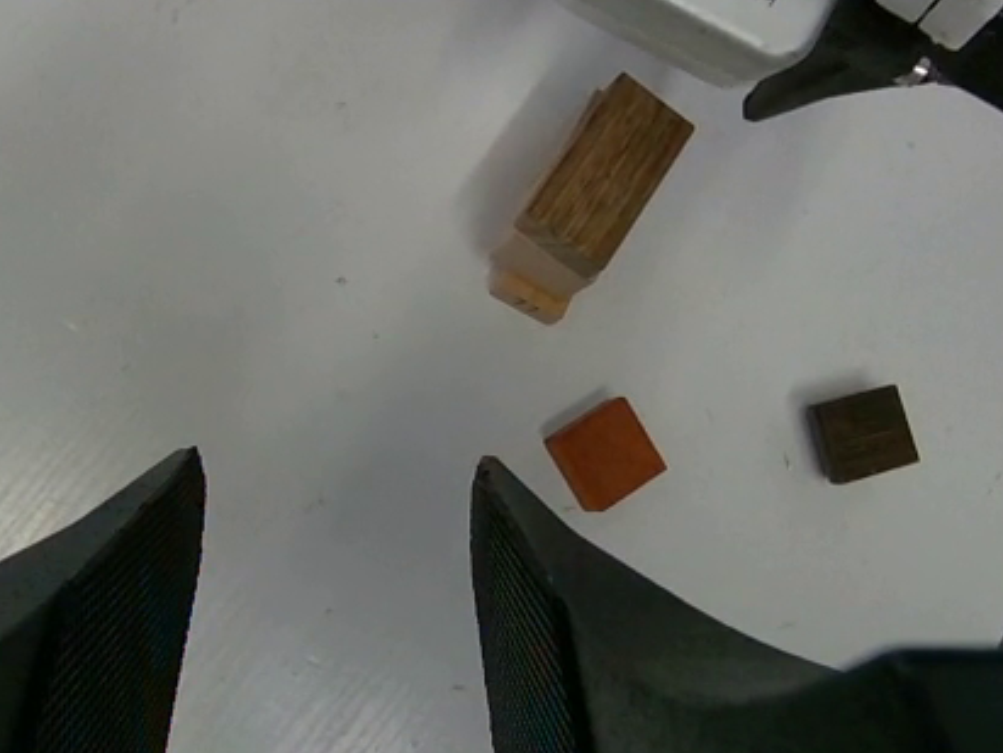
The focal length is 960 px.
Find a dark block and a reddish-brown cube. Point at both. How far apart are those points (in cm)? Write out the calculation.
Dark block: pixel (863, 432), depth ~ 34.1 cm
Reddish-brown cube: pixel (607, 456), depth ~ 32.5 cm
Difference across the image ~ 9.7 cm
Depth difference = 34.1 - 32.5 = 1.6 cm
Distance = sqrt(difference across the image**2 + depth difference**2) = sqrt(9.7**2 + 1.6**2) = 9.8 cm
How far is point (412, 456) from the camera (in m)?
0.326
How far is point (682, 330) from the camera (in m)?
0.353
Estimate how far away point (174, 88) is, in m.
0.330
